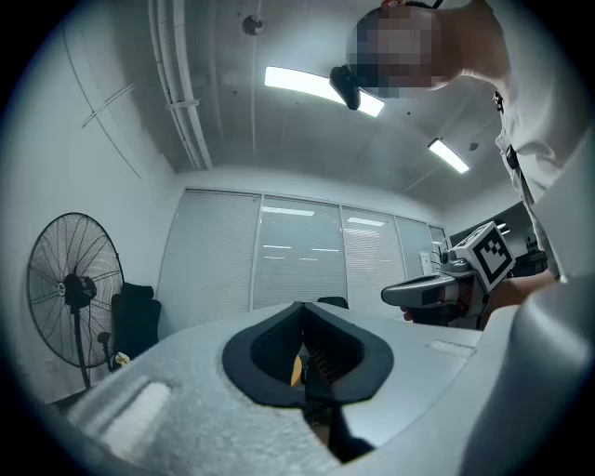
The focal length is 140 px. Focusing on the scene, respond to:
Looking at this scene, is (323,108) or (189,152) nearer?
(189,152)

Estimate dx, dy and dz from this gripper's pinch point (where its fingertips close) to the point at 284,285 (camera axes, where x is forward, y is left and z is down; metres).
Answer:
(1.350, 0.158, 0.491)

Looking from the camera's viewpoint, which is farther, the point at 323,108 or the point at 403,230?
the point at 403,230

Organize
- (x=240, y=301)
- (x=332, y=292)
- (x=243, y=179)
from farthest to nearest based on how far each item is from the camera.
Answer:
(x=243, y=179) → (x=332, y=292) → (x=240, y=301)

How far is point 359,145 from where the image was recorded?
85.02 inches

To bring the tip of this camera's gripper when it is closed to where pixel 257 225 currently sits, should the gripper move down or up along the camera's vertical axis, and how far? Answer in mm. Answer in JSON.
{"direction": "up", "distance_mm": 174}

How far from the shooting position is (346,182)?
2.189 m

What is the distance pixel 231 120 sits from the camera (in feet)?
5.724

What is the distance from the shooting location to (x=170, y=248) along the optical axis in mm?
1297

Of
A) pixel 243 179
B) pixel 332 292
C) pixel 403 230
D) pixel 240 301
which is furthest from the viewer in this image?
pixel 403 230

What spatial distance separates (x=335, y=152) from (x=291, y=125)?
0.939 m

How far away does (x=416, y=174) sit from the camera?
8.266ft

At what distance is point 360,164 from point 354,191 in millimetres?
792

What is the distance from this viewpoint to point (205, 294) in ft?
4.092

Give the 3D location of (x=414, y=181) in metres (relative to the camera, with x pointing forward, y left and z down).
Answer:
(2.712, -2.790, -1.305)

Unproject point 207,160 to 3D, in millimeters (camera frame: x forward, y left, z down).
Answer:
(1591, 1247, -1033)

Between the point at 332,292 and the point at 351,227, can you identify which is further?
the point at 351,227

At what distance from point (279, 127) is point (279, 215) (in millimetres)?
1493

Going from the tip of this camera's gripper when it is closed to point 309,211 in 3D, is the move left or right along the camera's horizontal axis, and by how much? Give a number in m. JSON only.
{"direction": "right", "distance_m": 0.129}

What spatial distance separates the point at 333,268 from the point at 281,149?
203.4 centimetres

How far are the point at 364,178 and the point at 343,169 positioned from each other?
1.446ft

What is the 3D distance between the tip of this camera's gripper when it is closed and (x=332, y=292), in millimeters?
1603

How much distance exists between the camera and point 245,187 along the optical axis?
5.799ft

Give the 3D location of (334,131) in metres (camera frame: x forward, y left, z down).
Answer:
(1.969, -0.583, -1.719)

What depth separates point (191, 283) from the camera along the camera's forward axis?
1245 millimetres

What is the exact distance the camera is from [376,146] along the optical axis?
211.1 centimetres

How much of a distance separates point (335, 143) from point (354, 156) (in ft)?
1.627
